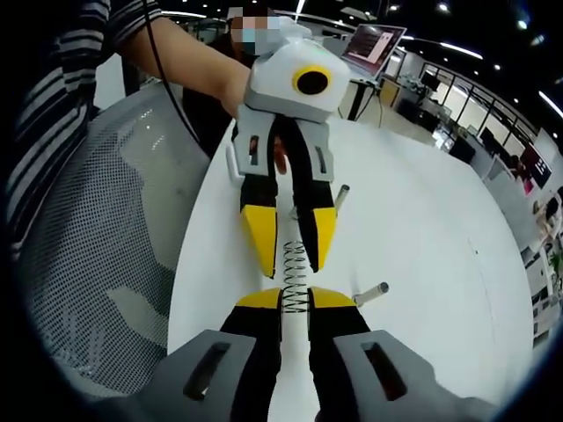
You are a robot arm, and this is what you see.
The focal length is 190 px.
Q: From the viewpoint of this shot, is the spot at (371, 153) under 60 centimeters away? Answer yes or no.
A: Yes.
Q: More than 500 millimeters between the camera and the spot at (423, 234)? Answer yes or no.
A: No.
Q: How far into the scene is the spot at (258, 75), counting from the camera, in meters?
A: The spot at (258, 75) is at a depth of 0.103 meters.
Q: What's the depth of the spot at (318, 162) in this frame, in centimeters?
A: The spot at (318, 162) lies at roughly 14.6 centimeters from the camera.
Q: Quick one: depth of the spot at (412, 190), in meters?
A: Looking through the camera, the spot at (412, 190) is about 0.355 meters away.
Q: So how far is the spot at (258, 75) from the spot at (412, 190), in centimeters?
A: Measured point to point, the spot at (258, 75) and the spot at (412, 190) are 39.5 centimeters apart.
